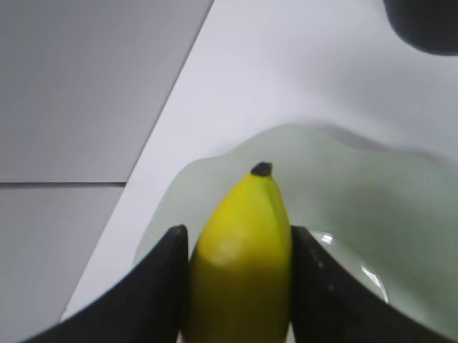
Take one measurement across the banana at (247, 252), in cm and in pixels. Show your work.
Physical size ≈ 2.9 cm
Edge pixels: (194, 251), (291, 254)
Size in pixels = √((291 - 194)² + (254 - 251)²) = 97 px
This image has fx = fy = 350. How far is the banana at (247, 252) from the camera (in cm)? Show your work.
Distance from the camera = focal length · physical size / size in pixels = 350 · 2.9 / 97 = 10.5 cm
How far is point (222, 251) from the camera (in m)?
0.098
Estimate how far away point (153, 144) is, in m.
0.295
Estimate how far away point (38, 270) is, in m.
0.283
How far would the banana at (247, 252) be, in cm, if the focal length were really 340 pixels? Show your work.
Distance from the camera = focal length · physical size / size in pixels = 340 · 2.9 / 97 = 10.2 cm
